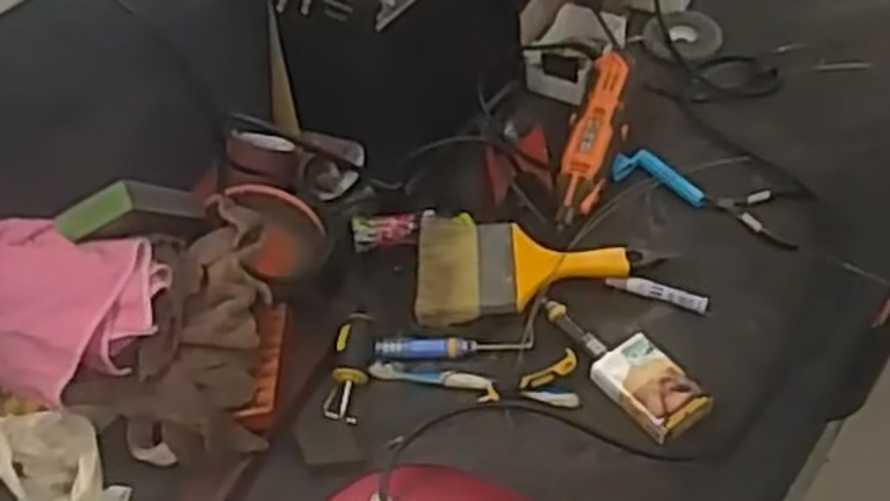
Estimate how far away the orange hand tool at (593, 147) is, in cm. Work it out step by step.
Edge pixels: (618, 51), (567, 225)
Real size across the line of sight ≈ 18.0 cm
Size in the image = √((618 - 567)² + (225 - 51)²) = 181 px
Focal length ≈ 1000 px
Distance = focal length × real size / size in the image = 1000 × 18.0 / 181 = 99.4 cm
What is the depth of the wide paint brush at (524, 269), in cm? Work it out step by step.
Edge pixels: (416, 269), (632, 269)
Real size across the line of sight ≈ 19.7 cm
Size in the image = 632 - 416 = 216 px
Distance = focal length × real size / size in the image = 1000 × 19.7 / 216 = 91.2 cm
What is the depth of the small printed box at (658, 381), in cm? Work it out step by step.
Edge pixels: (610, 349), (693, 426)
Real size across the line of sight ≈ 9.5 cm
Size in the image = √((693 - 610)² + (426 - 349)²) = 113 px
Distance = focal length × real size / size in the image = 1000 × 9.5 / 113 = 84.1 cm
